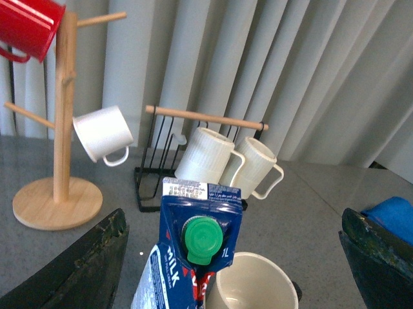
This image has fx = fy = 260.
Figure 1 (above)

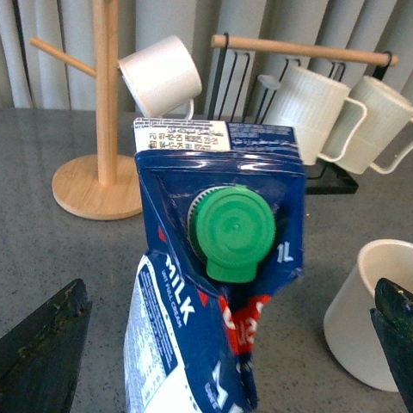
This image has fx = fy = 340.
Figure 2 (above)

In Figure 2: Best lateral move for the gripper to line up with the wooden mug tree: left.
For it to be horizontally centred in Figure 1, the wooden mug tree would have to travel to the right.
